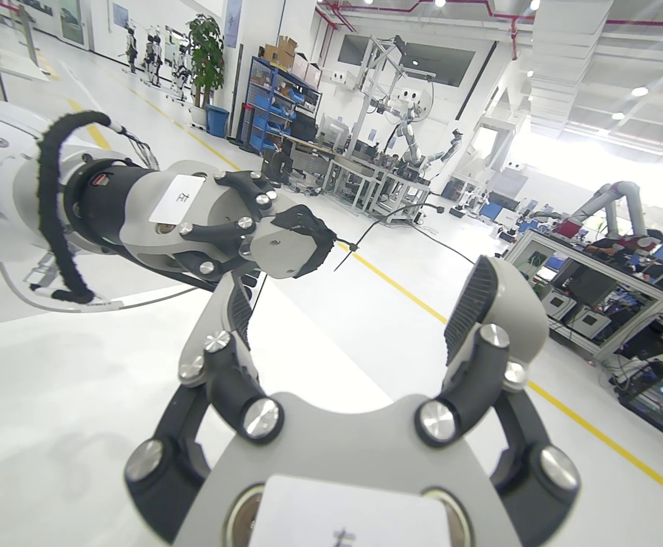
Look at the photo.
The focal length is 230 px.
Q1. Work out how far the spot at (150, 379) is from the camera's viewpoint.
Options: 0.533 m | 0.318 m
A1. 0.318 m

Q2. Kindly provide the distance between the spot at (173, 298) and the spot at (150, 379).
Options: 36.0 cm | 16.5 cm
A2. 16.5 cm

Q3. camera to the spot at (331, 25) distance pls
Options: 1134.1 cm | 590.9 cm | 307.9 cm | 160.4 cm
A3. 590.9 cm

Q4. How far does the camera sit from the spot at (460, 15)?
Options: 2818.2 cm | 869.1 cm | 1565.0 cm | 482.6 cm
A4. 482.6 cm

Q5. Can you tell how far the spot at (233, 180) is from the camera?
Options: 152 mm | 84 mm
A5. 152 mm

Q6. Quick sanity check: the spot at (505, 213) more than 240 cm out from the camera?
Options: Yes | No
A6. Yes

